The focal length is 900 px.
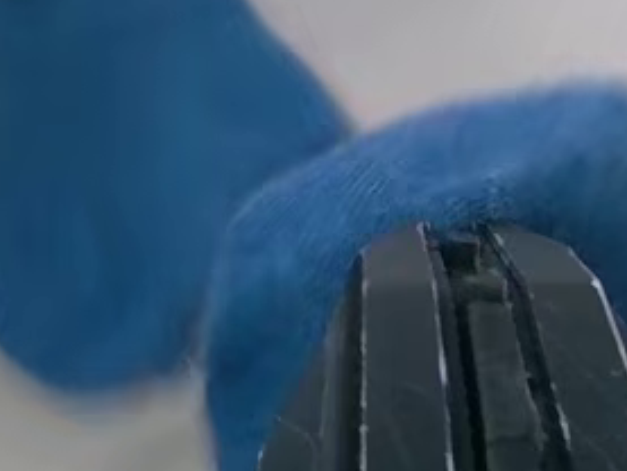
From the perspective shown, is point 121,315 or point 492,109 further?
point 121,315

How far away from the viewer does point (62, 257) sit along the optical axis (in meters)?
0.182

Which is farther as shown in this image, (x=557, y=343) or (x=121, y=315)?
(x=121, y=315)

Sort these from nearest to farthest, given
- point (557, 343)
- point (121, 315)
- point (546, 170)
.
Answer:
point (557, 343) → point (546, 170) → point (121, 315)

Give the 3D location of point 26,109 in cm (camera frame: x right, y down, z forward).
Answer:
(-6.5, -2.9, 20.4)

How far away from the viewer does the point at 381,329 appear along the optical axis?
6.9 centimetres

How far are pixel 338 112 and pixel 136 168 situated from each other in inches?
1.81

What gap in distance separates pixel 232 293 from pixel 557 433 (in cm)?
5.5

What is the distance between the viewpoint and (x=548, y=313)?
7.1 centimetres

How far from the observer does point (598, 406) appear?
0.064 metres

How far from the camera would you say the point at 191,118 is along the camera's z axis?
0.195 m

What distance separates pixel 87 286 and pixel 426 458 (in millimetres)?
128

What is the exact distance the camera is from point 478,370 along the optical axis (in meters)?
0.067

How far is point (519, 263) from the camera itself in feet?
0.257

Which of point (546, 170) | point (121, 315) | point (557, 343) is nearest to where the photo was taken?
point (557, 343)

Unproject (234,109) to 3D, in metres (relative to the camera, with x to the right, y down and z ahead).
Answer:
(-0.017, -0.028, 0.196)

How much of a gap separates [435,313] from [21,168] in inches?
5.73

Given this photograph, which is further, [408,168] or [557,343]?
[408,168]

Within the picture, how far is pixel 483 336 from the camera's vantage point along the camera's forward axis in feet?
0.229

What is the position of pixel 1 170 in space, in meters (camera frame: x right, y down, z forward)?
(-0.068, -0.014, 0.197)

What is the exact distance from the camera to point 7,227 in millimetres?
189

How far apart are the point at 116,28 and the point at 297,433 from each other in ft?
0.549

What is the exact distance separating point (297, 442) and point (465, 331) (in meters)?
0.016
